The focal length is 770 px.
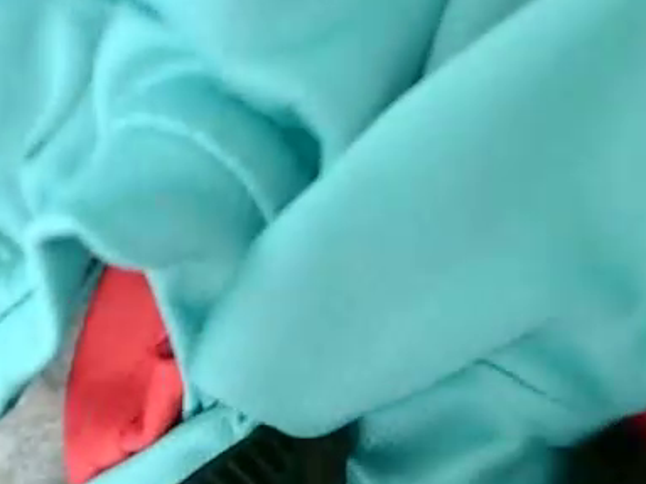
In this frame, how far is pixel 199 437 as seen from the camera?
114mm

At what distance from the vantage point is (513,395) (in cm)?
10.5

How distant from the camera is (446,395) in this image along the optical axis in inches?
4.23

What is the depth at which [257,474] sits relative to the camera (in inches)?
4.05

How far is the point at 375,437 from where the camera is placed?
11.2 cm

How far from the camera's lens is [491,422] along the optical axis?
0.349 feet
